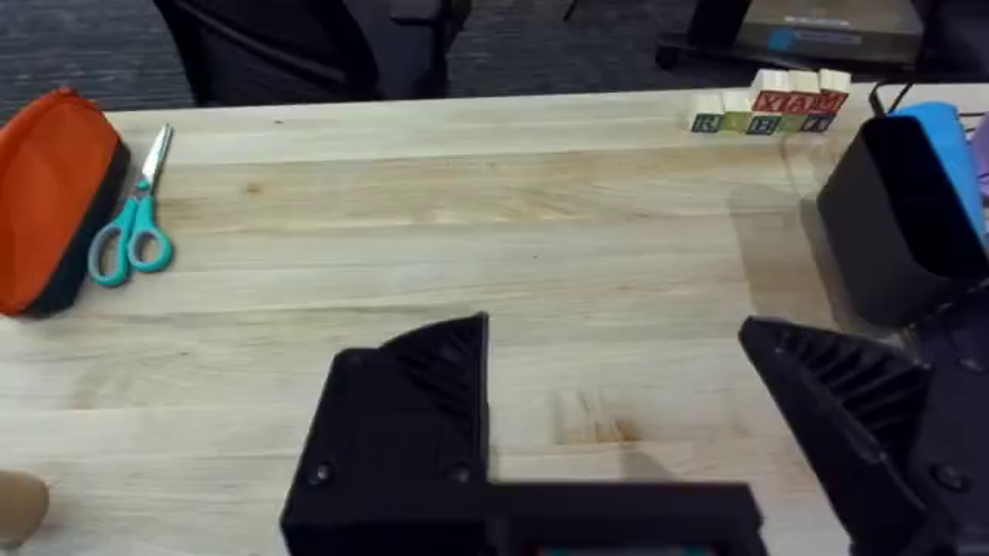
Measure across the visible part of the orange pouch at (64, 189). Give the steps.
Actual span: about 22.8 cm
Endpoints: (64, 88), (64, 308)
Span in pixels = 308 - 88 = 220 px
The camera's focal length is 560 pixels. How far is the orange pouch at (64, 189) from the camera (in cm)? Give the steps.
Depth = focal length * actual span / span in pixels = 560 * 22.8 / 220 = 58.0 cm
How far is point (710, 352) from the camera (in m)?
0.514
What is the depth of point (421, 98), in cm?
119.1
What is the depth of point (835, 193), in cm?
50.4
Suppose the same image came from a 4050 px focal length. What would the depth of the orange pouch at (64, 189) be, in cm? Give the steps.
Depth = focal length * actual span / span in pixels = 4050 * 22.8 / 220 = 419.7 cm
